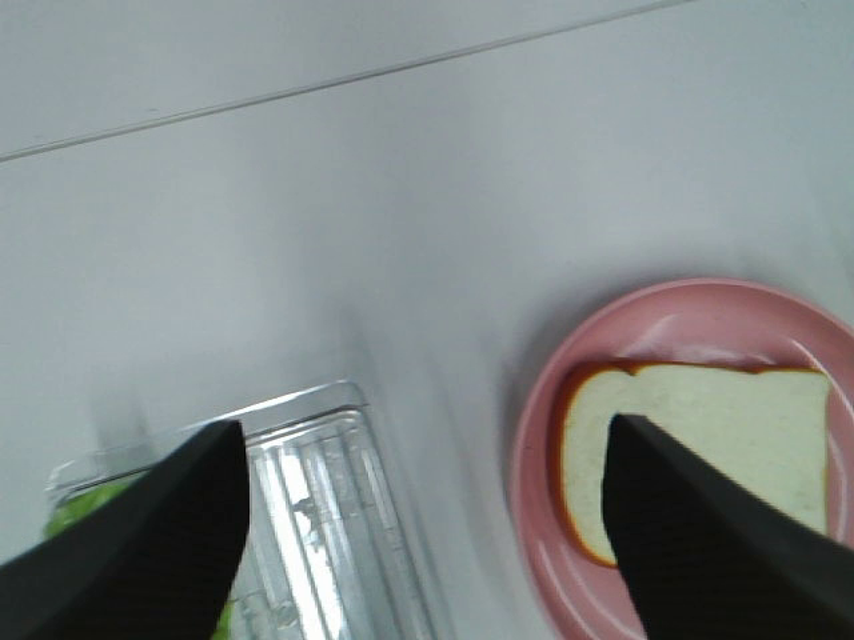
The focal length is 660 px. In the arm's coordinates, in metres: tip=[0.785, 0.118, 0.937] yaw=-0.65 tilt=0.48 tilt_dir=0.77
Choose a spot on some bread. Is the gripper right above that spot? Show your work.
Bread: pixel (754, 423)
Where the gripper would land: (381, 398)
Gap right in the picture ≈ 0.168 m
Gap up in the picture ≈ -0.007 m
Picture right, in the arm's axes = (cos(yaw), sin(yaw)) = (cos(-0.65), sin(-0.65)) = (0.796, -0.605)
Picture up, in the arm's axes = (-sin(yaw), cos(yaw)) = (0.605, 0.796)
Move = gap right × picture right + gap up × picture up = 0.168 × (0.796, -0.605) + (-0.007) × (0.605, 0.796) = (0.129, -0.107) m
Target = tip + move = (0.785, 0.118) + (0.129, -0.107) = (0.914, 0.011) m
Length of the move = √(0.129² + (-0.107)²) = 0.168 m
Lined up (within 0.02 m)? 0.168 ≥ 0.02, so no
